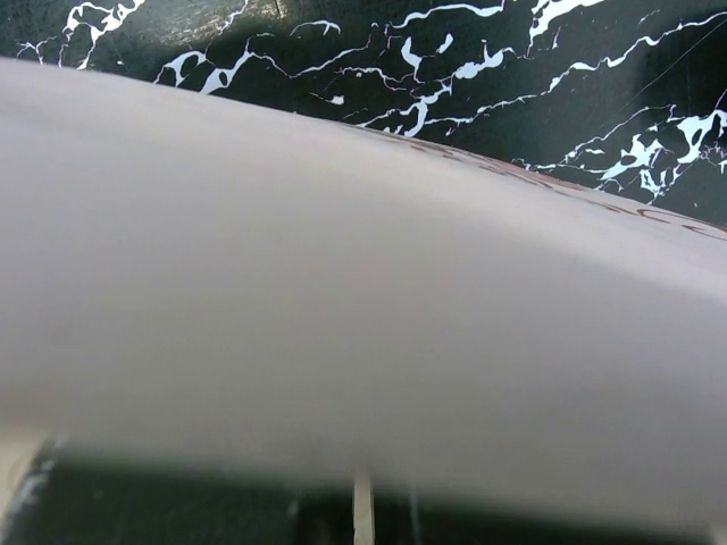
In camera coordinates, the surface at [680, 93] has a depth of 264 millimetres.
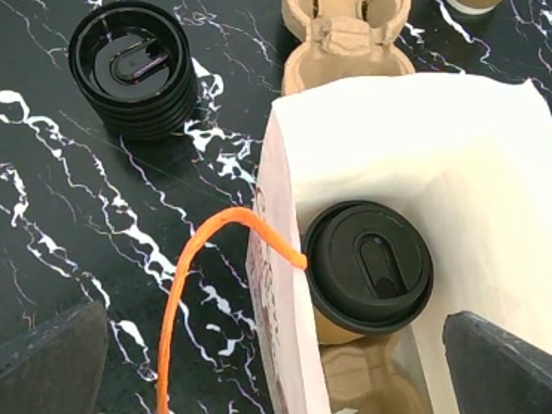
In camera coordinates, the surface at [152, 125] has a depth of 471 millimetres.
